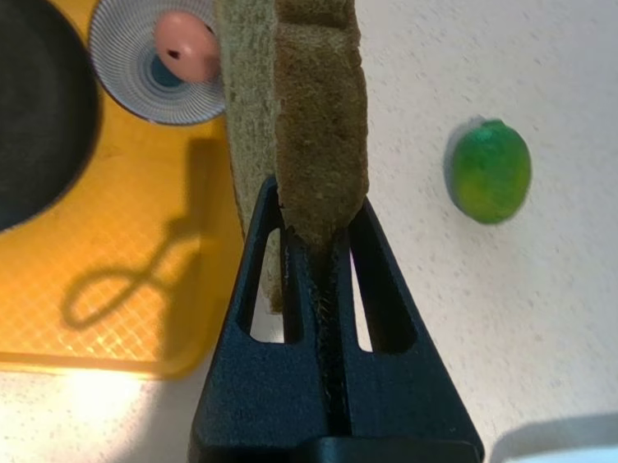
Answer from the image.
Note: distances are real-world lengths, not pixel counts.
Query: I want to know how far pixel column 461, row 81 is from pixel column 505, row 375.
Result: 10.5 inches
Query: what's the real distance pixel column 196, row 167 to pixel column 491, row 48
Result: 11.7 inches
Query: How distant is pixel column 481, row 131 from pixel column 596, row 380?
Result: 10.3 inches
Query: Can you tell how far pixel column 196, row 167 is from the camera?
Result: 16.4 inches
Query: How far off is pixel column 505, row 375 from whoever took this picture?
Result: 19.2 inches
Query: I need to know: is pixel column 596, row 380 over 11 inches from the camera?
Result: Yes
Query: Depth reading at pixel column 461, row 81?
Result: 19.3 inches
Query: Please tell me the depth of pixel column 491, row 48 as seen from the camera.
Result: 19.7 inches
